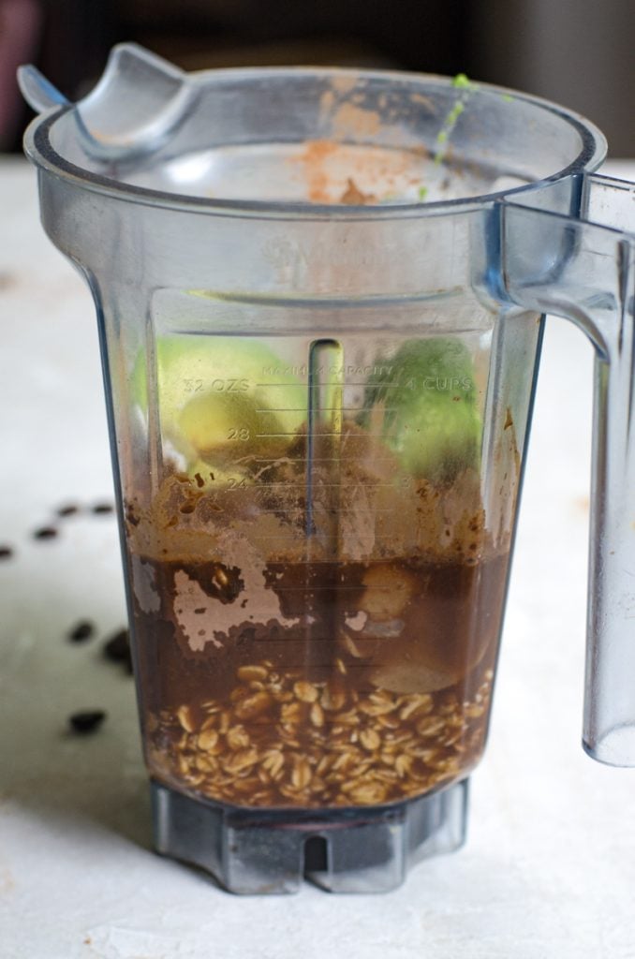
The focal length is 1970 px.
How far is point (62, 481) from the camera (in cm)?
68.3
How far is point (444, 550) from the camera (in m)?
0.46
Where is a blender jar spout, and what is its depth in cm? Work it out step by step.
Pixel: (120, 103)
Edge pixels: (30, 103), (191, 101)
Size in pixels = sqrt((191 - 30)^2 + (103 - 101)^2) = 161 px
Physical size: about 4.2 cm
Depth = focal length * physical size / size in pixels = 1970 * 4.2 / 161 = 51.4 cm
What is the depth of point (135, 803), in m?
0.52
